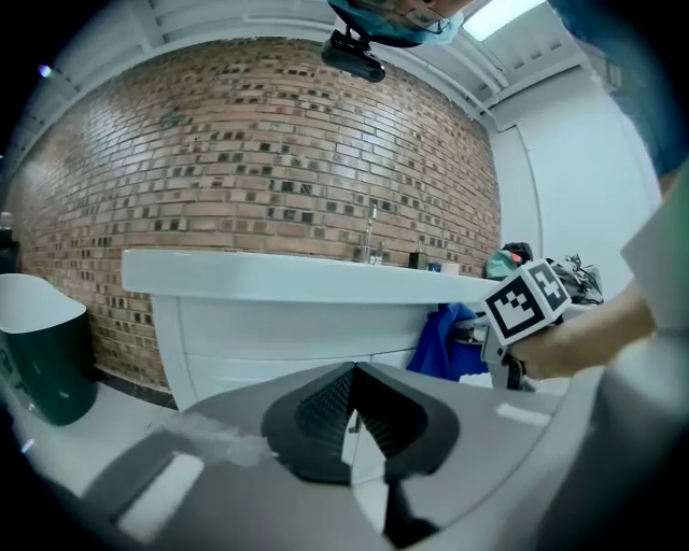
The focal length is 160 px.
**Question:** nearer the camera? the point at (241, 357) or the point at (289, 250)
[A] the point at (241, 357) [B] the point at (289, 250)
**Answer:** A

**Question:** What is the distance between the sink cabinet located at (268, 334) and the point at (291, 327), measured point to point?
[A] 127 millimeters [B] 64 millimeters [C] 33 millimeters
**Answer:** C

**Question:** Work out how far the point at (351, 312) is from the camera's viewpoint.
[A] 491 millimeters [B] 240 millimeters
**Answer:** B

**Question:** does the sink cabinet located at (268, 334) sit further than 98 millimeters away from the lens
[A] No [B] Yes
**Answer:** B

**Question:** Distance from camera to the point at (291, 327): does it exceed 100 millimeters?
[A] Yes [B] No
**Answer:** A

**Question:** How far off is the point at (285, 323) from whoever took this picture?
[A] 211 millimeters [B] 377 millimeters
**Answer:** A

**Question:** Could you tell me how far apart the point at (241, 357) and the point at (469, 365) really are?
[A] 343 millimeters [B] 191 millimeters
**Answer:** A

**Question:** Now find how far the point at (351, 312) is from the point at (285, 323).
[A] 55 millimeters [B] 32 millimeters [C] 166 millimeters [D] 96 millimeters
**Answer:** D

